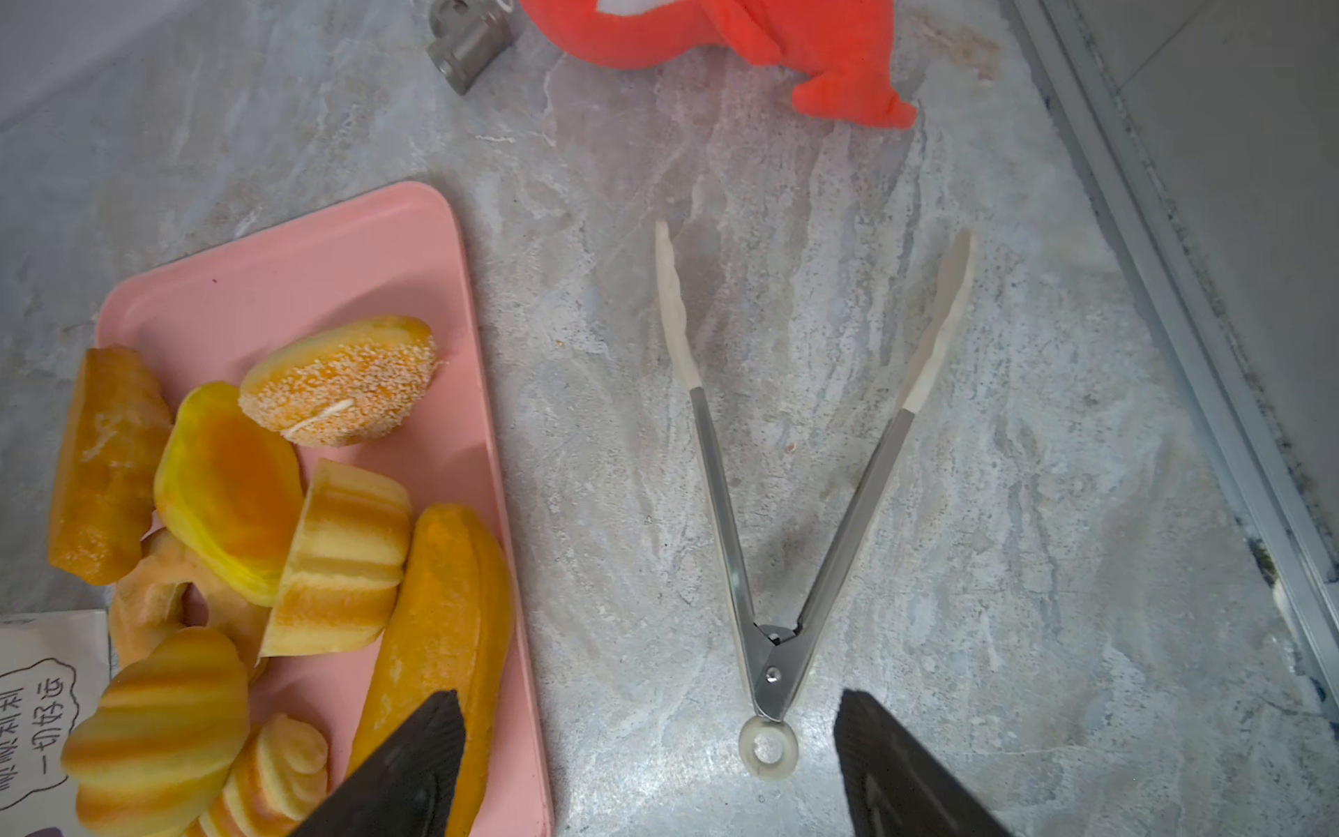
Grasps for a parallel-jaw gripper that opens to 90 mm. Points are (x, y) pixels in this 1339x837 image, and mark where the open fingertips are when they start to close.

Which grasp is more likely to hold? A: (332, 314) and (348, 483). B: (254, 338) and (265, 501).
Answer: A

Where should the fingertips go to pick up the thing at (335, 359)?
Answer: [[295, 337], [388, 458]]

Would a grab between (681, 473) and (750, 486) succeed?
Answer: Yes

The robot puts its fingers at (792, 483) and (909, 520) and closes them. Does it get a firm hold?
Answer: Yes

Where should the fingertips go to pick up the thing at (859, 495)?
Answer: [[679, 464], [750, 471]]

